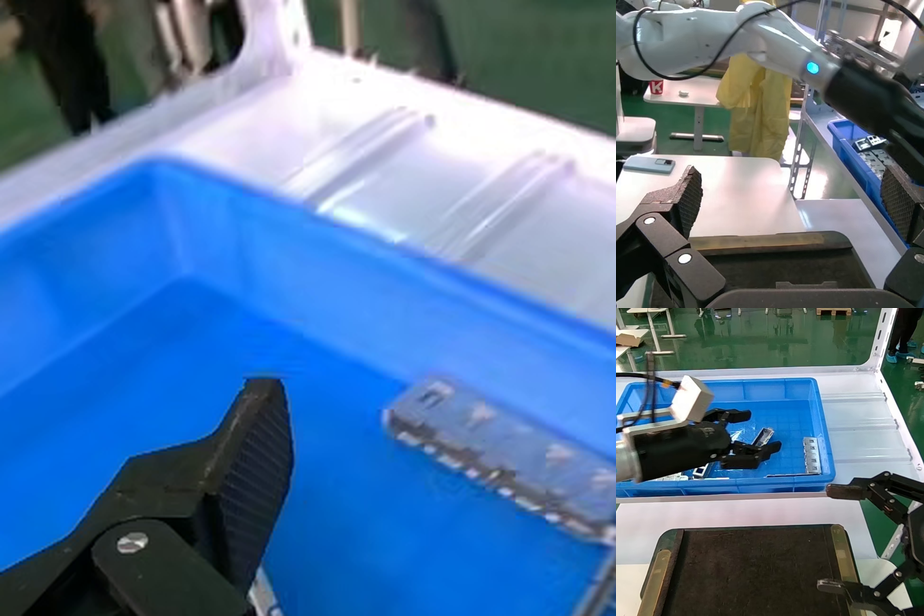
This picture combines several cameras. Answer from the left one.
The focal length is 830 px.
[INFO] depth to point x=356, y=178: 56.1cm
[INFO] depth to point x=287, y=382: 41.2cm
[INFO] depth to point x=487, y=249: 48.8cm
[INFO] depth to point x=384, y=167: 56.5cm
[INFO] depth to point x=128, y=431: 40.0cm
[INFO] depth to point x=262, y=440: 14.5cm
